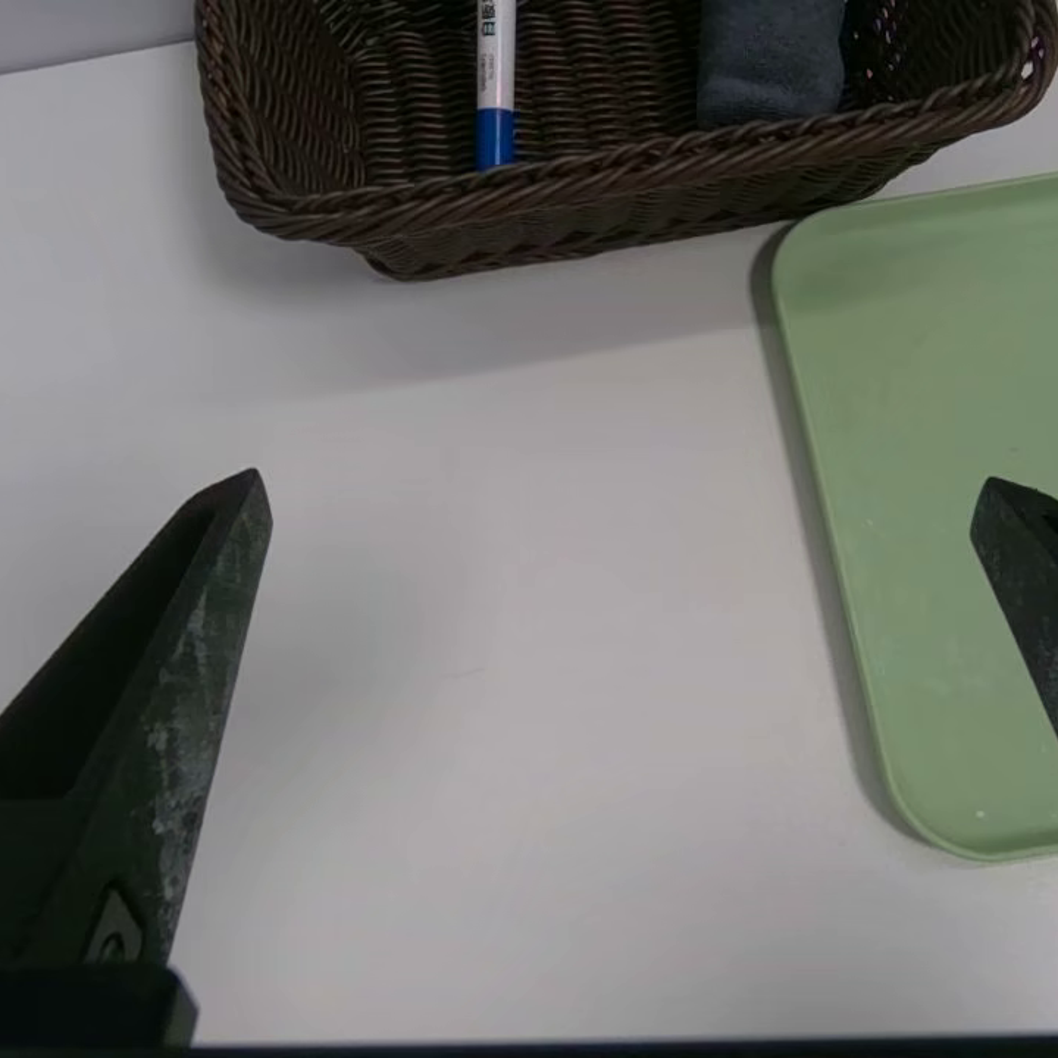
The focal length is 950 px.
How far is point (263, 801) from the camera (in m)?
0.36
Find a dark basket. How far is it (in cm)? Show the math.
Position in the image: (570, 193)
Edges: (210, 141), (957, 141)
Size in pixels = 957 − 210 = 747 px
Physical size ≈ 26.1 cm
Depth = focal length × physical size / size in pixels = 950 × 26.1 / 747 = 33.2 cm
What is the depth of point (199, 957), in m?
0.35
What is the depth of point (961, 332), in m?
0.40
